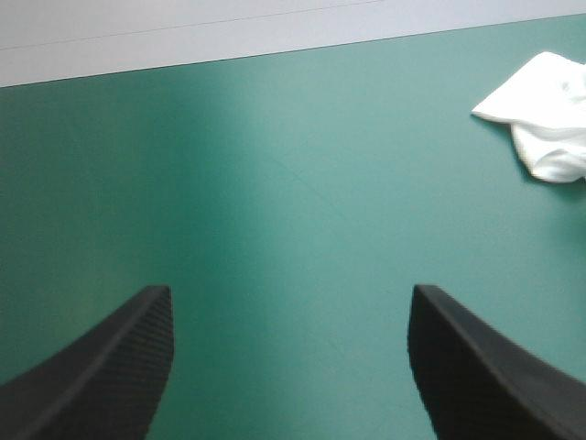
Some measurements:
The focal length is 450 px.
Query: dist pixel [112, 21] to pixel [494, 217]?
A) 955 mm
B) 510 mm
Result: B) 510 mm
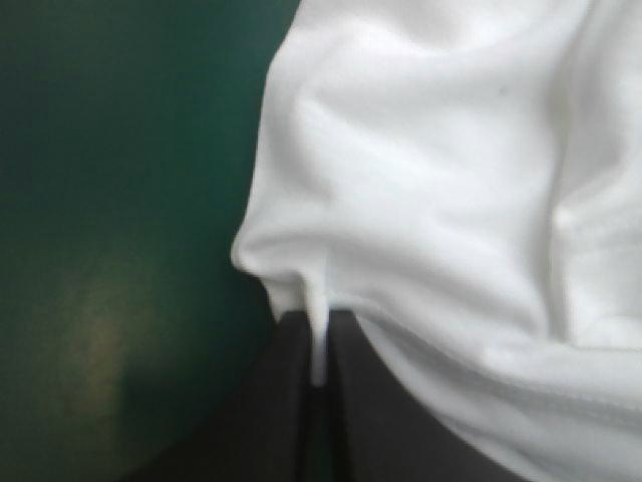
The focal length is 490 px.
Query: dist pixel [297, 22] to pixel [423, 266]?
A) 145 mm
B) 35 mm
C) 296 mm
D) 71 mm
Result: D) 71 mm
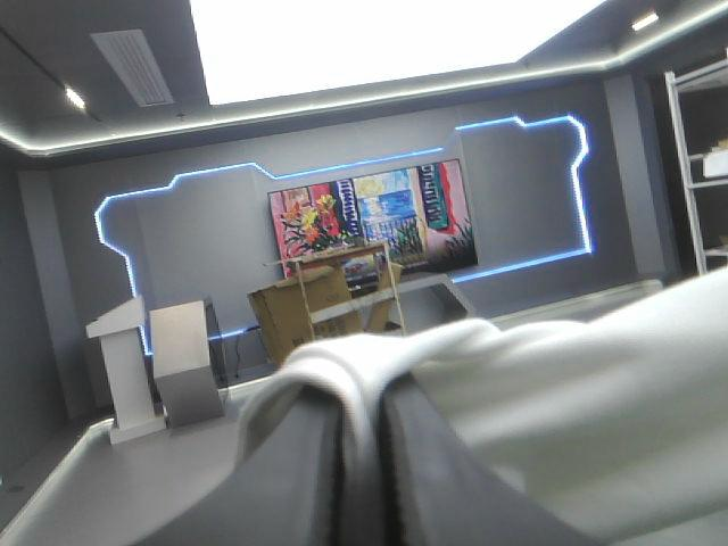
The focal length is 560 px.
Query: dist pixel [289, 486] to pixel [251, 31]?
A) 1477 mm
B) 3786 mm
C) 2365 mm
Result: B) 3786 mm
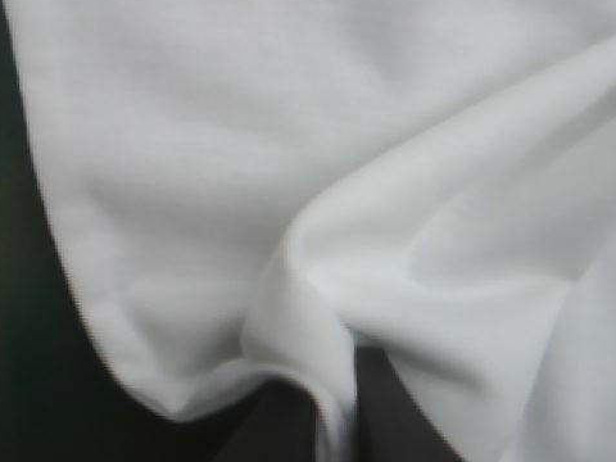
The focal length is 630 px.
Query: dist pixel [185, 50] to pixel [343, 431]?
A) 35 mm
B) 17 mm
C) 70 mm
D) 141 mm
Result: C) 70 mm
